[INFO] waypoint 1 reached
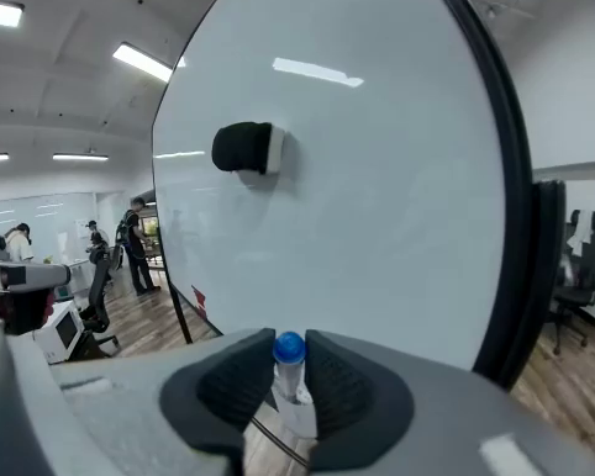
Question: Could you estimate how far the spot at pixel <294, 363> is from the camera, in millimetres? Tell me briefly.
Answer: 95 mm or so.

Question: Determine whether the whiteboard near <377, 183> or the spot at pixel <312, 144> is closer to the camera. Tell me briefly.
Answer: I'd say the whiteboard near <377, 183>.

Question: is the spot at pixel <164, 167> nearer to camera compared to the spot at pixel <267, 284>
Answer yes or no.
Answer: No.

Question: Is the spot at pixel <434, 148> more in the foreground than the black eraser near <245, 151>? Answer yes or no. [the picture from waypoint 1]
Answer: Yes.

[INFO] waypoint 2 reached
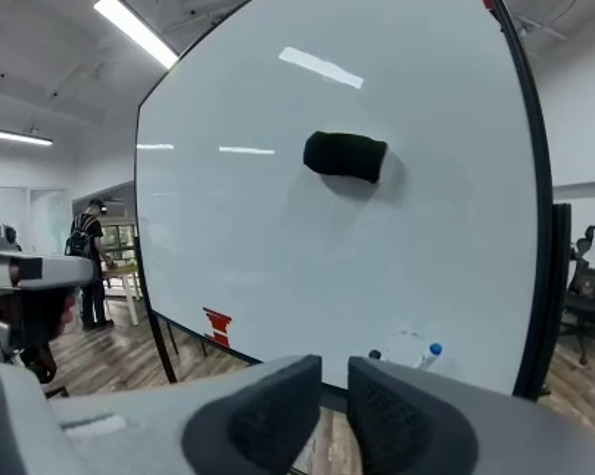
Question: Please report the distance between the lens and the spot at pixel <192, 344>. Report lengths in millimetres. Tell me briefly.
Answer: About 2343 mm from the camera.

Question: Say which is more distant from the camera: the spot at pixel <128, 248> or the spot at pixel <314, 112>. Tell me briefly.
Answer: The spot at pixel <128, 248>, it's more distant.

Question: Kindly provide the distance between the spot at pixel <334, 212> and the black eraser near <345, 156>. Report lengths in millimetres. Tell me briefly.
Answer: My estimate is 89 mm.

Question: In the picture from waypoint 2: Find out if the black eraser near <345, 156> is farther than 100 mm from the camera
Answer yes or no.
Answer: Yes.

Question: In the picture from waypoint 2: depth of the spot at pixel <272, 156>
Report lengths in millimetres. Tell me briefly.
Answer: About 398 mm from the camera.

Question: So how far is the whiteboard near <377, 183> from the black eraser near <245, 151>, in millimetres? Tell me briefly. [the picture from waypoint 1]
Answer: Best guess: 138 mm.

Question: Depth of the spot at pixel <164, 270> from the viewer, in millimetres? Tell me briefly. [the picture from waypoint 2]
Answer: Its depth is about 748 mm.

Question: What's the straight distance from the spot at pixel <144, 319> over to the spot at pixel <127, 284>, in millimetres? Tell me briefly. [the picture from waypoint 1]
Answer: It comes to 1968 mm.

